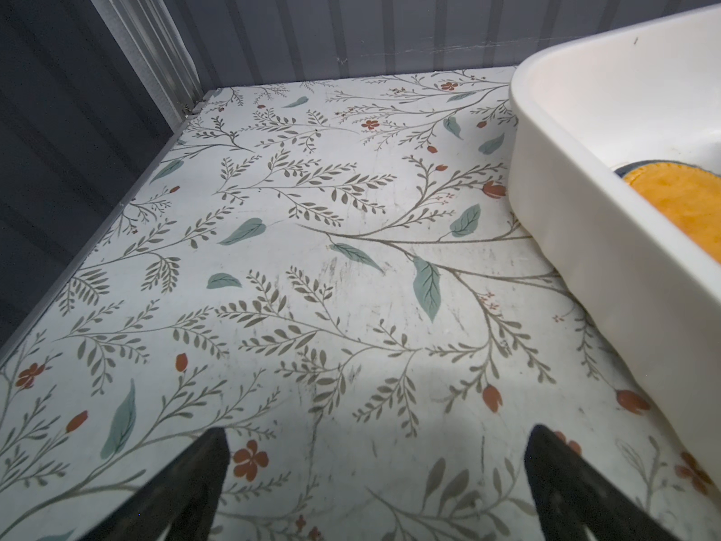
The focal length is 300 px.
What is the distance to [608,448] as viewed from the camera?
0.114 meters

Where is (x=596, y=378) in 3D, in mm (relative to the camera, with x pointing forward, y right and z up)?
(128, 104, -44)

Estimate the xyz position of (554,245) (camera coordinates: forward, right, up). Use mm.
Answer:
(144, 96, 12)

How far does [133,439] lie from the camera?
14.5 centimetres

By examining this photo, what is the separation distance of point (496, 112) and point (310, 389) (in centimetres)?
25.3

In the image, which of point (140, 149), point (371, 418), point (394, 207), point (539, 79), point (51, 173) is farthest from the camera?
point (140, 149)

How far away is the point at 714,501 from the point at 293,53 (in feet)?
1.508

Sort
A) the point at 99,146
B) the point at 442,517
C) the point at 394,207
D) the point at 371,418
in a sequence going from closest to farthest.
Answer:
the point at 442,517
the point at 371,418
the point at 394,207
the point at 99,146

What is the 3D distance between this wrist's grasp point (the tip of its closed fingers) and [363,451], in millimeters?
38

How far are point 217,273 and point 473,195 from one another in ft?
0.569

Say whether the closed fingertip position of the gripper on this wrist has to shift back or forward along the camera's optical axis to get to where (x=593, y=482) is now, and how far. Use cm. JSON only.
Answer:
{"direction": "back", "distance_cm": 2.7}

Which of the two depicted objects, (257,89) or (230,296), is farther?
(257,89)

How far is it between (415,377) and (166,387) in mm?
124

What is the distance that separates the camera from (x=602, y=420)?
11.9cm

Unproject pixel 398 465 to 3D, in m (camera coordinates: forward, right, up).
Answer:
(0.122, 0.016, -0.074)

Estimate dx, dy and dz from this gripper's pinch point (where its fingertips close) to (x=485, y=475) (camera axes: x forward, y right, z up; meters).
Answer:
(0.021, 0.044, -0.024)

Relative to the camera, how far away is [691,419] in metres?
0.097

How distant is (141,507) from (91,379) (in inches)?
5.40

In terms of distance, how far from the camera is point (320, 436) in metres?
0.133

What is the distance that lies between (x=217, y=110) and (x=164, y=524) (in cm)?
34.5

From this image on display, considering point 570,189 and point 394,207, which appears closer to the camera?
point 570,189

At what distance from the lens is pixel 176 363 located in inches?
6.44

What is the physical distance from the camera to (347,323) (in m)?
0.162

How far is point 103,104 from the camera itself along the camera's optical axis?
32.4cm

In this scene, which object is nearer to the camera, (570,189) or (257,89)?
(570,189)

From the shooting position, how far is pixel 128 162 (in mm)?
349

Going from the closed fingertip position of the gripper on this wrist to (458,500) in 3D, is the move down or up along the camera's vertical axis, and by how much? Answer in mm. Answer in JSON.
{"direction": "down", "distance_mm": 31}
